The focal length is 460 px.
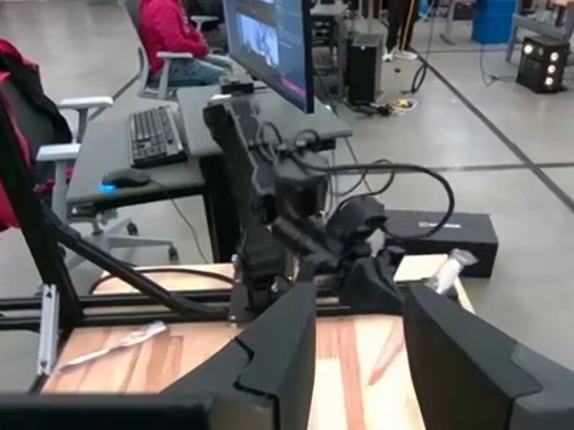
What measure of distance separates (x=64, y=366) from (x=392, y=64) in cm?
552.3

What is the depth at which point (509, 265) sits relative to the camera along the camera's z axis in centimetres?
240.6

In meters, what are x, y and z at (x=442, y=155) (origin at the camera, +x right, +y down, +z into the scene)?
(1.219, -0.463, 3.565)

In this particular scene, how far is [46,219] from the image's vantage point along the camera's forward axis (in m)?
0.78

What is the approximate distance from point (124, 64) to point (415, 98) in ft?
9.92

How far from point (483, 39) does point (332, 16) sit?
3.13 metres

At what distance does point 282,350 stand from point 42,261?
0.85 m

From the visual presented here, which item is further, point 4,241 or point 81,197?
point 4,241

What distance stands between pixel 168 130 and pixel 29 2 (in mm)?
6366

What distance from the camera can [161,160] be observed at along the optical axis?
4.412 ft

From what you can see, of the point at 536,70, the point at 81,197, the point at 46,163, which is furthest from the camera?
the point at 536,70

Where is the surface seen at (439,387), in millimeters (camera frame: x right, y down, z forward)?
(27, 31, 79)

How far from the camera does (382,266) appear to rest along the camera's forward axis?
0.53 meters

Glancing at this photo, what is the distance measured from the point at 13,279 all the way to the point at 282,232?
2.38m

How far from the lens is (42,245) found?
797 millimetres

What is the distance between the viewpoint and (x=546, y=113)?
14.122 feet

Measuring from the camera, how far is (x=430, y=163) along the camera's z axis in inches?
136.44

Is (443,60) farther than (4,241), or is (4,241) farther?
(443,60)

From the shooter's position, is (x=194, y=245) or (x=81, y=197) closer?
(x=81, y=197)

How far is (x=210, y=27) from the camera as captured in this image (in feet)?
12.05

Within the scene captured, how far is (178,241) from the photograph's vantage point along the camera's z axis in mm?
2649

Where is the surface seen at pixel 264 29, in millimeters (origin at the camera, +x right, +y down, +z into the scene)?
(-59, -491, 1234)

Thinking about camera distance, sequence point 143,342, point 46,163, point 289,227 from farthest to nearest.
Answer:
point 46,163 > point 143,342 > point 289,227
